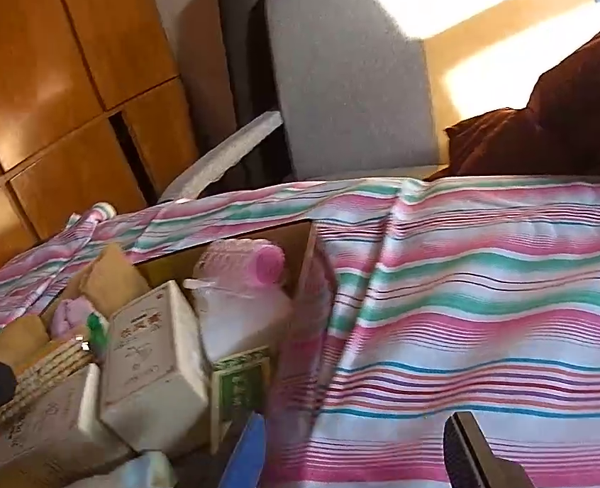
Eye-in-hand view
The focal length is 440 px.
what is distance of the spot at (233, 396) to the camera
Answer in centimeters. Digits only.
19.4
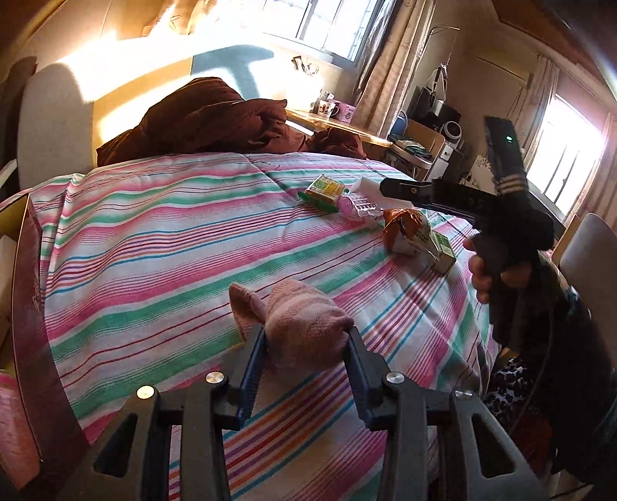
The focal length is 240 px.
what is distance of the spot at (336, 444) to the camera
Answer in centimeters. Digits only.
10.8
